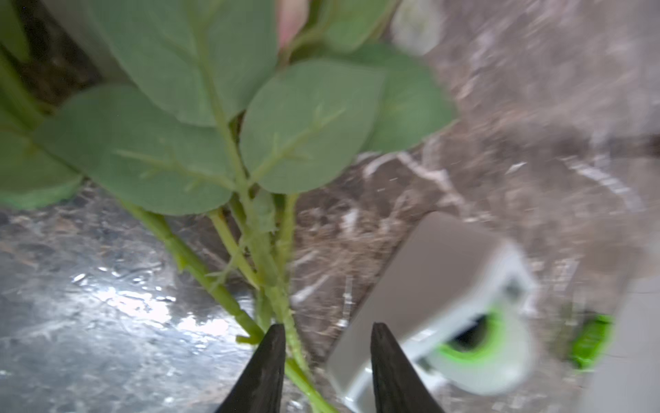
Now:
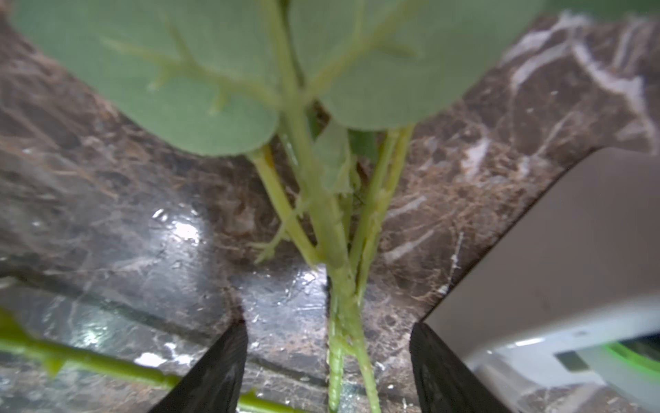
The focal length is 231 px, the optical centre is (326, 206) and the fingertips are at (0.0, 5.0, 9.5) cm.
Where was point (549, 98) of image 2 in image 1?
[390, 182]
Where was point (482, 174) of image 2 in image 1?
[356, 232]
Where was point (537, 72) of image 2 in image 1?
[380, 168]
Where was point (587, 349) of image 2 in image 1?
[429, 353]
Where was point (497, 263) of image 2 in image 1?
[383, 294]
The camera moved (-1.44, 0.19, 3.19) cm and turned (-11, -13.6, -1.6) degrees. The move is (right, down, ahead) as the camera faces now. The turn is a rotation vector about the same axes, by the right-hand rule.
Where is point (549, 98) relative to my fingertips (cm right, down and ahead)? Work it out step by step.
In image 1: (390, 182)
Lens distortion: small
Without the rotation = (390, 182) rotated by (11, 13.6, 1.6) degrees = (460, 133)
Shift in x = 460 - 549 = -89 px
Pixels from centre = 460 - 326 = 134 px
Depth = (focal length × move right - pixels from centre × move ahead) / shift = (231 × (-1.44) - 134 × 3.19) / (-89) = (-332.64 - 427.46) / (-89) = -760.1 / (-89) = 8.5 cm
Right of the camera ≈ 8.3 cm
Down from the camera ≈ -3.7 cm
From the fingertips = (right, down, depth) - fingertips = (8.3, -3.7, 8.5) - (0.0, 5.0, 9.5) = (8.3, -8.7, -1.0) cm
Between the fingers? no
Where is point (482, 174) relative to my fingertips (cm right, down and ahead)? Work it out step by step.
In image 1: (356, 232)
Lens distortion: small
Without the rotation = (356, 232) rotated by (11, 13.6, 1.6) degrees = (414, 189)
Shift in x = 414 - 482 = -68 px
Pixels from centre = 414 - 326 = 88 px
Depth = (focal length × move right - pixels from centre × move ahead) / shift = (231 × (-1.44) - 88 × 3.19) / (-68) = (-332.64 - 280.72) / (-68) = -613.36 / (-68) = 9.0 cm
Right of the camera = (x - centre x) × depth / focal length = (482 - 326) × 9.0 / 231 = 6.1 cm
Down from the camera = (y - centre y) × depth / focal length = (174 - 206) × 9.0 / 231 = -1.2 cm
From the fingertips = (right, down, depth) - fingertips = (6.1, -1.2, 9.0) - (0.0, 5.0, 9.5) = (6.1, -6.2, -0.5) cm
Between the fingers? no
